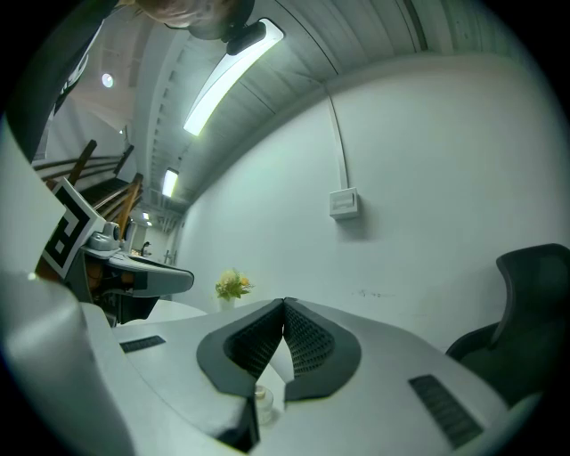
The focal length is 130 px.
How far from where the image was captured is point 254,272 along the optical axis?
0.612 meters

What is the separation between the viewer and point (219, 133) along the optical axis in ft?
4.759

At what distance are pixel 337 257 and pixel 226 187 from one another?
1305 millimetres

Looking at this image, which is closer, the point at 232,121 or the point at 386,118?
the point at 386,118

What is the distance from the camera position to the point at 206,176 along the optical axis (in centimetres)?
230.3

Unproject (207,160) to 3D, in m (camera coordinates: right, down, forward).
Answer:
(-1.302, -1.100, 1.911)

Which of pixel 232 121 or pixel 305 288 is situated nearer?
pixel 305 288

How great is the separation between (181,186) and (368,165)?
3493 mm

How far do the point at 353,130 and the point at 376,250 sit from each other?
0.537 meters

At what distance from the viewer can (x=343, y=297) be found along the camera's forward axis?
0.338 meters

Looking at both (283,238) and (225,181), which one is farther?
(225,181)

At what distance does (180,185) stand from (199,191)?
0.739 meters

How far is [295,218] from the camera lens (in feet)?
1.822

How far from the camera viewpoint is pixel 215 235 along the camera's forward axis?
1084mm

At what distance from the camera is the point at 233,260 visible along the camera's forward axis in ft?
2.503

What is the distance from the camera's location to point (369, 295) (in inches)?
11.71

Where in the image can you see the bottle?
(263, 402)

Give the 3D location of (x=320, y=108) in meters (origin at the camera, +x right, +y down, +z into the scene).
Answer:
(0.233, -0.815, 0.726)
